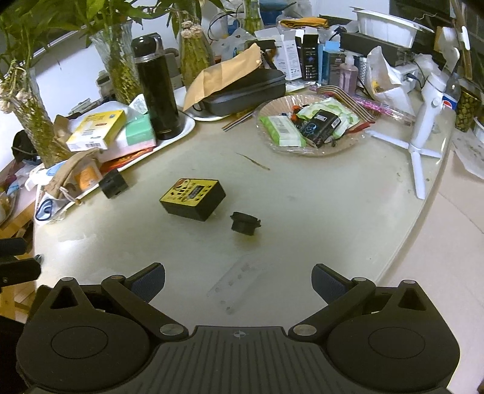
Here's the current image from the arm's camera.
**Next, the distance between the small black round cap near <245, 223> and the black cylinder near <113, 182>.
(A) 17.0 cm
(B) 25.4 cm
(C) 11.4 cm**
B

**Next, the distance between the tall black flask near <157, 88> and the white tripod stand near <423, 127>.
(A) 52.5 cm
(B) 84.5 cm
(C) 32.6 cm**
A

**For this image, determine the depth of the tall black flask near <157, 88>.
(A) 21.8 cm
(B) 68.6 cm
(C) 38.7 cm**
C

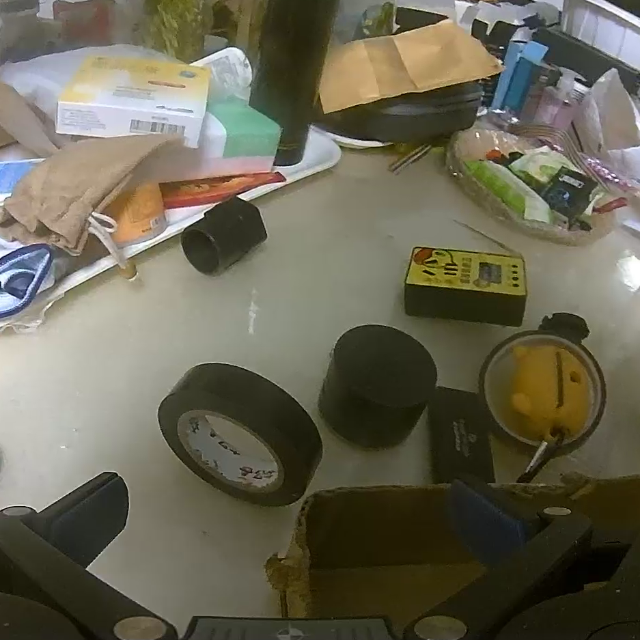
**Next, the distance between the black hexagonal tube near <225, 235> and the black tape roll near <239, 434>.
(A) 17.0 cm
(B) 10.5 cm**
A

**Next, the distance between the yellow-topped black box near <464, 283> and the black round cap near <379, 393>.
(A) 13.2 cm
(B) 60.1 cm
(C) 6.2 cm
(D) 28.1 cm**
A

**For this image, determine the depth of the cardboard box near <403, 550>.
(A) 20.9 cm
(B) 11.1 cm**
A

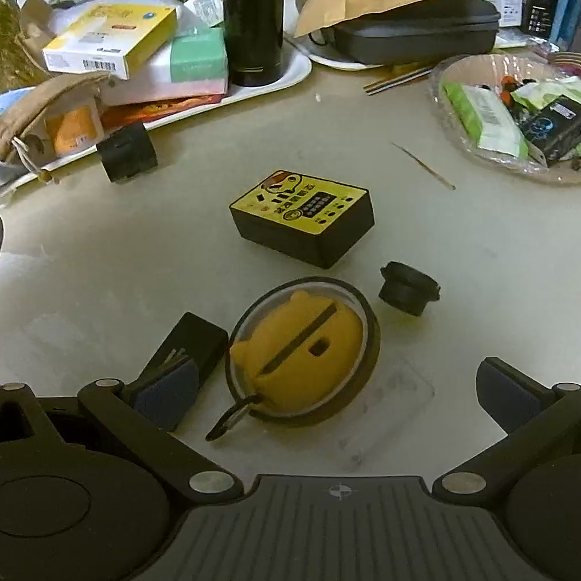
**Next, the distance between the yellow-topped black box near <303, 217> and the small black cap near <409, 287>.
(A) 17.4 cm
(B) 11.6 cm
(C) 7.7 cm**
C

**For this image, determine the depth of the small black cap near <409, 287>.
(A) 37.6 cm
(B) 17.0 cm
(C) 11.5 cm
(D) 25.3 cm**
D

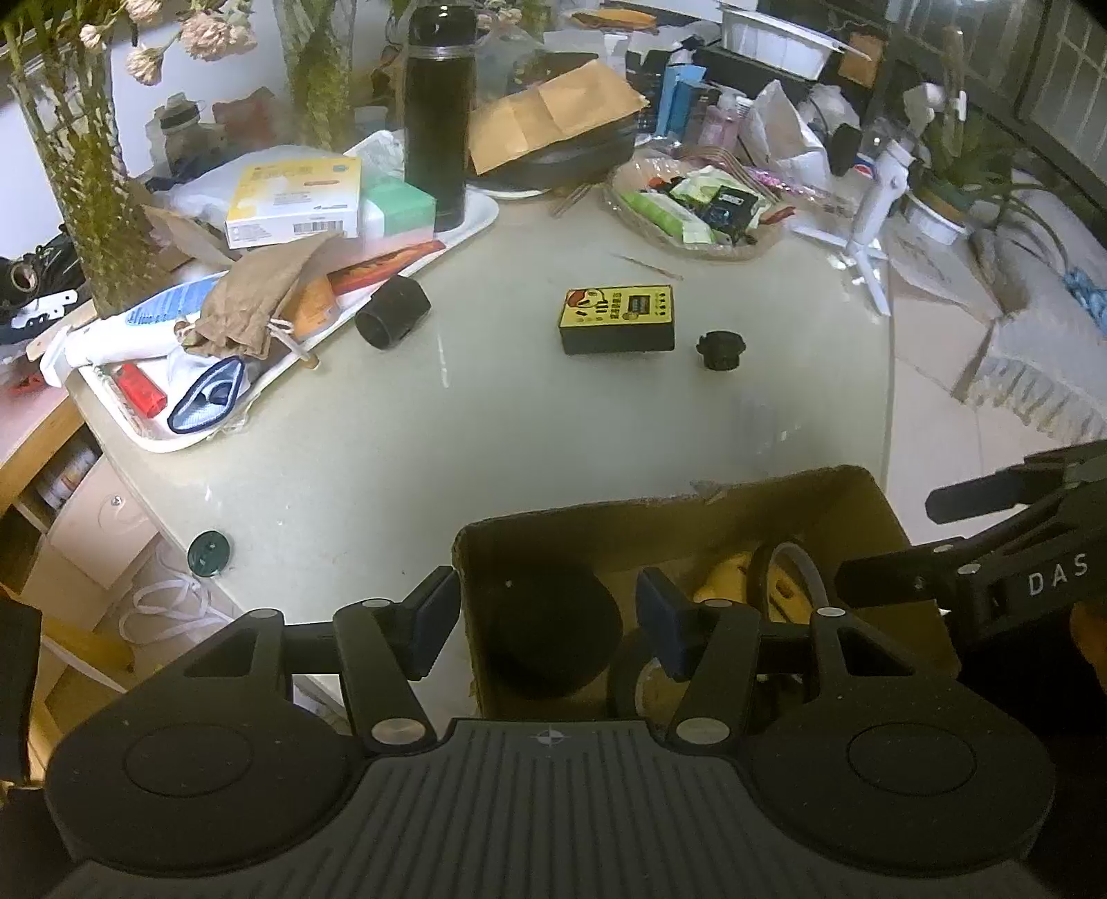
**Next, the distance between the black knob near <721, 350> and the table near <416, 450>.
(A) 24.4 cm
(B) 11.2 cm**
A

**For this image, determine the depth of the small black cylinder near <393, 315>.
(A) 13.4 cm
(B) 35.9 cm
(C) 21.9 cm**
B

